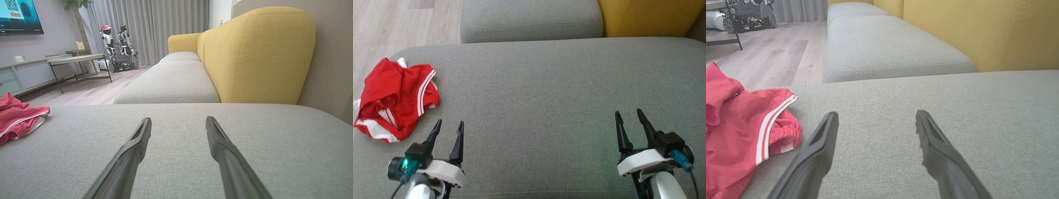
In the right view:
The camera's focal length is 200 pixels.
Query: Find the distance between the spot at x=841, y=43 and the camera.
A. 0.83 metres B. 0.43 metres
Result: A
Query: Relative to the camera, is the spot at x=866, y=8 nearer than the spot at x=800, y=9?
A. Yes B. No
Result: A
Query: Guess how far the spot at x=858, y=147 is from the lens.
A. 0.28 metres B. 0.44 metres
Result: A
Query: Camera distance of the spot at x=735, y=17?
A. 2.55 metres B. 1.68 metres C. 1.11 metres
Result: A
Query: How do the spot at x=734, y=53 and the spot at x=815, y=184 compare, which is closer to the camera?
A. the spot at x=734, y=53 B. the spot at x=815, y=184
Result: B
